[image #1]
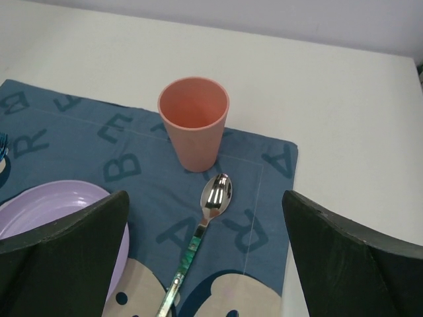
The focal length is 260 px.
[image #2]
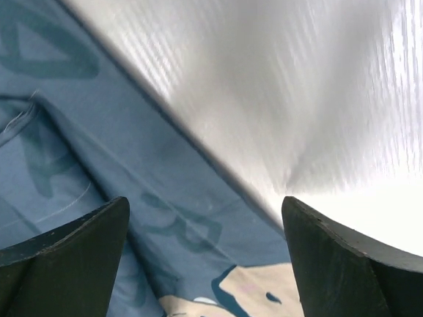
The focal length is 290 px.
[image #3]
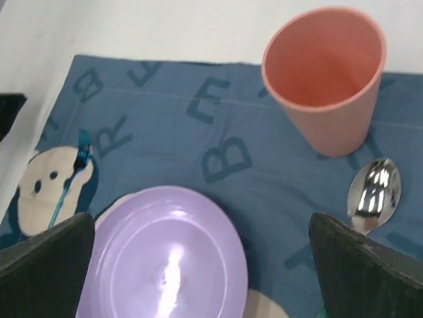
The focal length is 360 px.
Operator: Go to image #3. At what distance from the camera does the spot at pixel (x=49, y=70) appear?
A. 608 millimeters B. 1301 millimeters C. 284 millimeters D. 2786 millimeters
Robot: A.
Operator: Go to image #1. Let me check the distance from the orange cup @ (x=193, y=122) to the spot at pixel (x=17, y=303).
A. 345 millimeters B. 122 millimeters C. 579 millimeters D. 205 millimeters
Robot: A.
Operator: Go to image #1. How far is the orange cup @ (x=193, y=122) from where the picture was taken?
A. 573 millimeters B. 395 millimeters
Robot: B.
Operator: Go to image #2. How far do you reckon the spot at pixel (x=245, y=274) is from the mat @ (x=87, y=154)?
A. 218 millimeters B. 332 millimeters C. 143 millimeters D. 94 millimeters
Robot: C.
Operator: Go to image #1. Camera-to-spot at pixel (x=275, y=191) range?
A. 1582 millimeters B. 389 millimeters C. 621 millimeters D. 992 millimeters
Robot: B.
